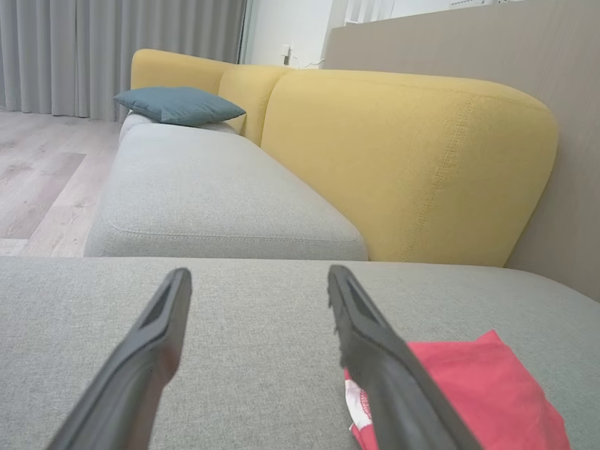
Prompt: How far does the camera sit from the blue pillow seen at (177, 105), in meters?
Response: 1.59 m

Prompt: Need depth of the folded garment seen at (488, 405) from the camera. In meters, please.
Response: 0.24 m

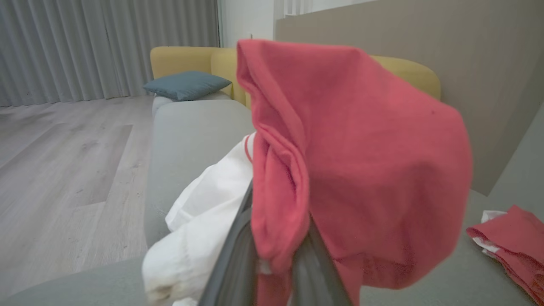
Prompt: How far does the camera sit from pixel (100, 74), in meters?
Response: 2.72 m

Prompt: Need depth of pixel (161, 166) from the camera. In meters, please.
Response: 0.65 m

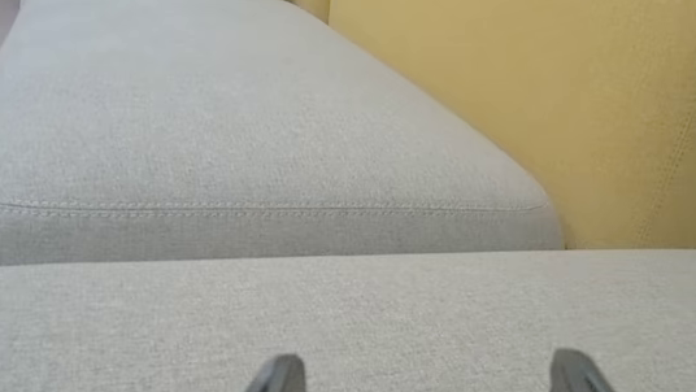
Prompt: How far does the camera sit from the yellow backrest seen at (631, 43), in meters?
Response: 0.62 m

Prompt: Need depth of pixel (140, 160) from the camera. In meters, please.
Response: 0.53 m

